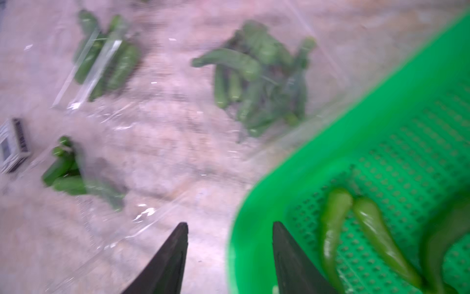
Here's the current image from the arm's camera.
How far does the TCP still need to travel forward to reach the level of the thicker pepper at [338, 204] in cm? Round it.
6 cm
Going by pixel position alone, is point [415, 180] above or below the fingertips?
above
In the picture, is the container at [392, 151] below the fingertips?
no
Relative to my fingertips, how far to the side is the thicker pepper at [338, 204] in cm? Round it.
11 cm right
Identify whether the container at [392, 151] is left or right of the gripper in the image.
right
